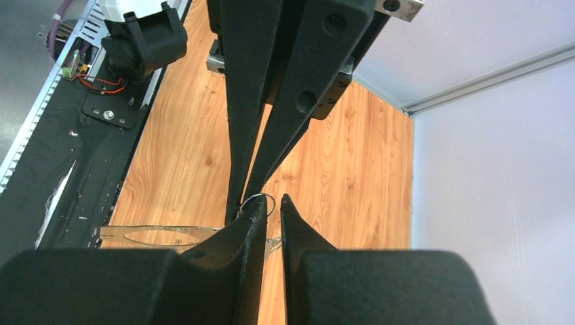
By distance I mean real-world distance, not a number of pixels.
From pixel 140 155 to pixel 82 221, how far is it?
11.8cm

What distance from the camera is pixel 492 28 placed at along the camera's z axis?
2.072 feet

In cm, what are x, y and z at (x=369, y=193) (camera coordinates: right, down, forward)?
(21.4, 8.3, 73.2)

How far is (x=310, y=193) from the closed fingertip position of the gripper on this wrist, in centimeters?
48.1

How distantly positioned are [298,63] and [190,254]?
7.3 cm

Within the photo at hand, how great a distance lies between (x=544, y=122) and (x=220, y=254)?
2.748 feet

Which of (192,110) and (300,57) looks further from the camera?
(192,110)

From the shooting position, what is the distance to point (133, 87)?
45.3 cm

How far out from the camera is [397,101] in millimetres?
897

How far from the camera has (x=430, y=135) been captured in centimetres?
86.9

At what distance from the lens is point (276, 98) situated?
4.74 inches

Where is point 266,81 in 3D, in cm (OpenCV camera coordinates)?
(-0.7, -3.1, 11.5)

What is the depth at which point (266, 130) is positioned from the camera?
0.413 ft

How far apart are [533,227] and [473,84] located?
393 millimetres

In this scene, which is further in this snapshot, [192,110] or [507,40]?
[507,40]

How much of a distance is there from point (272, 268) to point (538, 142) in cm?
64.6

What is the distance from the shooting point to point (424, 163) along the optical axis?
85.6cm

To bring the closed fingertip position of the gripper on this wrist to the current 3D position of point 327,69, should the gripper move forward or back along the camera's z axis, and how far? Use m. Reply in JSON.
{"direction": "back", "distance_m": 0.043}

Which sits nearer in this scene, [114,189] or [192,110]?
[114,189]

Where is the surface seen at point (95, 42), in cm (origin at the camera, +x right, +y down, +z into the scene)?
(-28.8, -18.0, 44.0)

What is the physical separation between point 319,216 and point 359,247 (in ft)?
0.457

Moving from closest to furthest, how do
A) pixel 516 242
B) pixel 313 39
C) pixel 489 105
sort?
pixel 313 39, pixel 516 242, pixel 489 105

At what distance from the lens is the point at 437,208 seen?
78.2 cm

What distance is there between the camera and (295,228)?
0.313ft

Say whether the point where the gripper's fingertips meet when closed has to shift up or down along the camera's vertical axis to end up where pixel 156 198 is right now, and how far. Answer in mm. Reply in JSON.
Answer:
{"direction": "down", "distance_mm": 39}

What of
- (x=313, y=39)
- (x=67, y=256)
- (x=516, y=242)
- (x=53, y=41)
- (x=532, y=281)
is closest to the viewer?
(x=67, y=256)

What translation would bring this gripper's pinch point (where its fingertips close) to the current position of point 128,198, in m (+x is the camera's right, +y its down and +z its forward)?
(-0.224, 0.036, 0.278)
